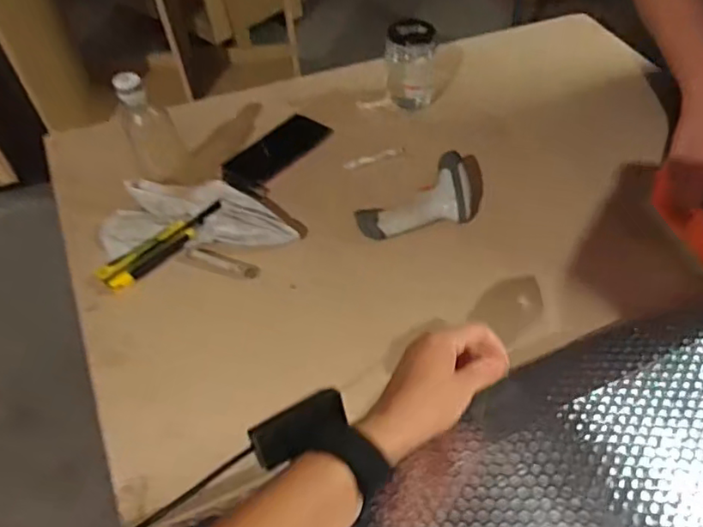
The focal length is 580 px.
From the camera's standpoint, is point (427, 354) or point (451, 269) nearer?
point (427, 354)

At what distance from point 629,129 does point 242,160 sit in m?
0.722

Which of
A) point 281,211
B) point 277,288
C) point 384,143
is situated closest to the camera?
point 277,288

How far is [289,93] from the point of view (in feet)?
3.474

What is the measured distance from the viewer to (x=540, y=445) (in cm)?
47.8

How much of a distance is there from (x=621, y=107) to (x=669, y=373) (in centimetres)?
73.6

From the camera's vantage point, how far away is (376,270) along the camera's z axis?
79.5 centimetres

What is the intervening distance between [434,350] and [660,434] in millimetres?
236

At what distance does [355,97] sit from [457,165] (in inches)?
12.24

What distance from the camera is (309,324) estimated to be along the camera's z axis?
727 mm

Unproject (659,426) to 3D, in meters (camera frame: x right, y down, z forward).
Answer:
(0.278, 0.145, 0.481)

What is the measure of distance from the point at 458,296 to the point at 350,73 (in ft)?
1.524

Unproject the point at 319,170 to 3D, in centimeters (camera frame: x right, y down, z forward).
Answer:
(-4.0, -13.3, 89.3)

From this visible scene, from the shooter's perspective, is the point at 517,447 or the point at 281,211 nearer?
the point at 517,447

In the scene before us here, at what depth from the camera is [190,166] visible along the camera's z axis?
2.878 feet

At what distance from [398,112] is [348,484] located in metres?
0.749

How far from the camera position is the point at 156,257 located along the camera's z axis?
0.771m

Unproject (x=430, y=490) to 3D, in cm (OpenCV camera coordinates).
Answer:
(6.7, 18.9, 46.6)

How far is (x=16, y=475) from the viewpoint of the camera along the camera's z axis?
1.394m

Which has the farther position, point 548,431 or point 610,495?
point 548,431

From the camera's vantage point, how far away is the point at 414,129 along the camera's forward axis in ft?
3.088

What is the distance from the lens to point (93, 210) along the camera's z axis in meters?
0.864

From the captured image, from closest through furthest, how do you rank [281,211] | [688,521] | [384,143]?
[688,521]
[281,211]
[384,143]
